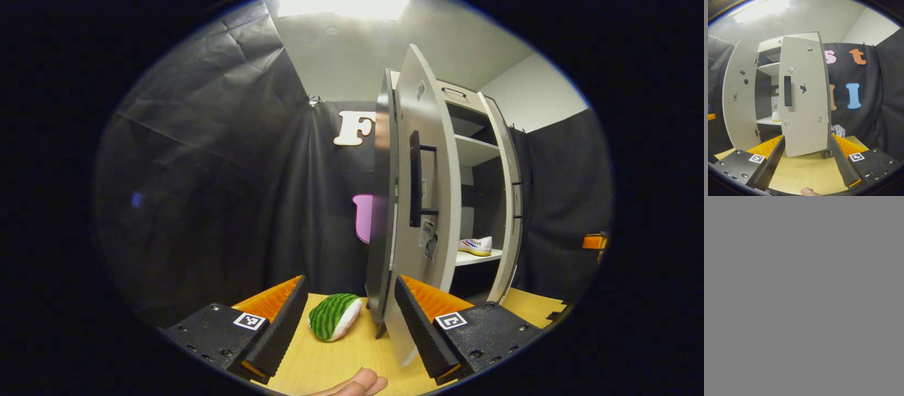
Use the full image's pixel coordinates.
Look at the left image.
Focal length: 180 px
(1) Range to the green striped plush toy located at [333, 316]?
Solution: Approx. 42.4 centimetres.
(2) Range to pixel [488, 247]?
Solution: Approx. 41.8 centimetres.
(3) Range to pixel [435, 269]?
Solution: Approx. 19.1 centimetres.
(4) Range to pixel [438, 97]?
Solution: Approx. 19.5 centimetres.
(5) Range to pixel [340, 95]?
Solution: Approx. 108.8 centimetres.
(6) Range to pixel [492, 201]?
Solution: Approx. 56.1 centimetres.
